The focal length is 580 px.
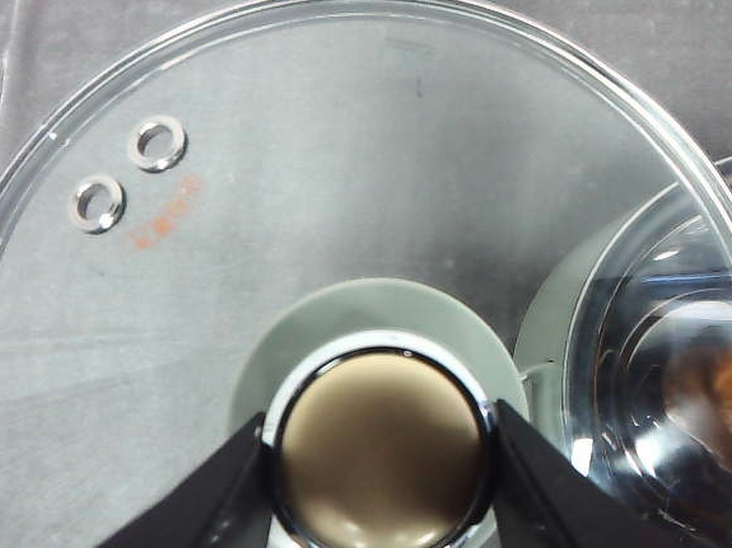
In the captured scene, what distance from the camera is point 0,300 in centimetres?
43.4

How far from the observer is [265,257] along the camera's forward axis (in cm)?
42.6

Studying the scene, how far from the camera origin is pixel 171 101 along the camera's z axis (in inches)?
18.13

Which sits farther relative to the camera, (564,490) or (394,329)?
(394,329)

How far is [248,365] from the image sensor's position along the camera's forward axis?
0.429 feet

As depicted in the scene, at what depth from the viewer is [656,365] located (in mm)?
333

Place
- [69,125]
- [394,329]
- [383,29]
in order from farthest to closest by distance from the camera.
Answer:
[383,29]
[69,125]
[394,329]

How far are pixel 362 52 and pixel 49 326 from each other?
309 millimetres

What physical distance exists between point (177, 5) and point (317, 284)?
0.261 meters

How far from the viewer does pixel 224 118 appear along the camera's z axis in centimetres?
45.3

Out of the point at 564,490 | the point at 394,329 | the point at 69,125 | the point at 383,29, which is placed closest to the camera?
the point at 564,490

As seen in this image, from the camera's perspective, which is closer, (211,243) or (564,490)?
(564,490)

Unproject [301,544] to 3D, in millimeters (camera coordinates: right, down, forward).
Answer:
(-12, 48, 103)

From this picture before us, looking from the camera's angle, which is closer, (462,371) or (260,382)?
(462,371)

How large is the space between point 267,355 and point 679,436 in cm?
30.1

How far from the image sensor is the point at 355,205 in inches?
16.85

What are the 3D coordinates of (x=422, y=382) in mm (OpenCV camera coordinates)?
(10, 20, 105)

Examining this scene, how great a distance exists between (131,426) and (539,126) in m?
0.362

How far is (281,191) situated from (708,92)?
32.3 cm

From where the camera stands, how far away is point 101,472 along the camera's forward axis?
0.402 m

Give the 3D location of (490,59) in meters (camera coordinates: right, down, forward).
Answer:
(0.096, -0.165, 0.445)

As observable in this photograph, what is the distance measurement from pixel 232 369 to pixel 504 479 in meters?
0.328

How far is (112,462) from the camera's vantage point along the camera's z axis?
402 mm
